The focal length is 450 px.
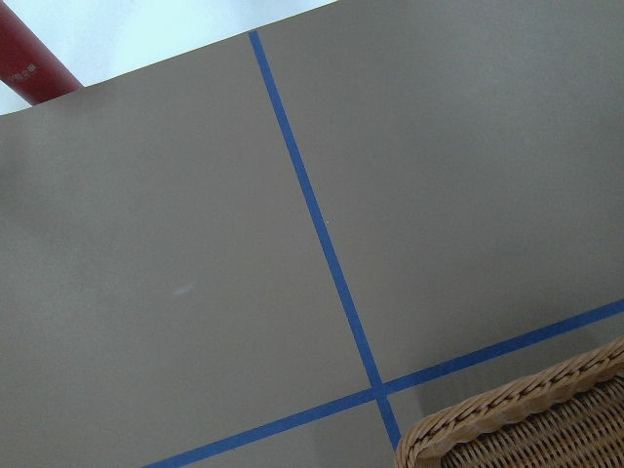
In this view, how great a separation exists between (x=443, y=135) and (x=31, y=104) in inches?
18.88

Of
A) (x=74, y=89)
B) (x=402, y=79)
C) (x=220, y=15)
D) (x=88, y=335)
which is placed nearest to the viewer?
(x=88, y=335)

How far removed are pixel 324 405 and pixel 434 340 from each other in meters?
0.111

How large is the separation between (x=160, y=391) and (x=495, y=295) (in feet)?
1.027

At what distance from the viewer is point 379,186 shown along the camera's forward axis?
1.452 ft

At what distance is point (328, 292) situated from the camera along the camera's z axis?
419 millimetres

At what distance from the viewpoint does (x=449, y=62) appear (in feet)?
1.552

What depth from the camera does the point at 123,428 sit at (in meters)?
0.403

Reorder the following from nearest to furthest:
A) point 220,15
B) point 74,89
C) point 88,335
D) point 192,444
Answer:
point 192,444 → point 88,335 → point 74,89 → point 220,15

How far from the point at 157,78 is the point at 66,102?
106mm

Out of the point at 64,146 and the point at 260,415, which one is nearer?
the point at 260,415

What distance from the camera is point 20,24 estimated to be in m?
0.490

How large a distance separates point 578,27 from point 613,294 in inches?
11.04

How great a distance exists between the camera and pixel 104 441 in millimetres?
401

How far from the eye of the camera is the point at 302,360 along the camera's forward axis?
0.404 meters

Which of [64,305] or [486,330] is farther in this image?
[64,305]

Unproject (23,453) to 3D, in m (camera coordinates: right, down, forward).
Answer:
(-0.260, 0.197, 0.405)

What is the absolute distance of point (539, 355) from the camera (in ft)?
1.267

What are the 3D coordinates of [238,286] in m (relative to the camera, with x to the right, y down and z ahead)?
(-0.070, 0.048, 0.428)

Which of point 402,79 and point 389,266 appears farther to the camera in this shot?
point 402,79

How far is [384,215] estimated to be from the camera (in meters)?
0.434

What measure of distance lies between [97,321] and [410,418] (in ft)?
0.989

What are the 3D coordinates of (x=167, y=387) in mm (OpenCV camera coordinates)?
(-131, 137, 409)
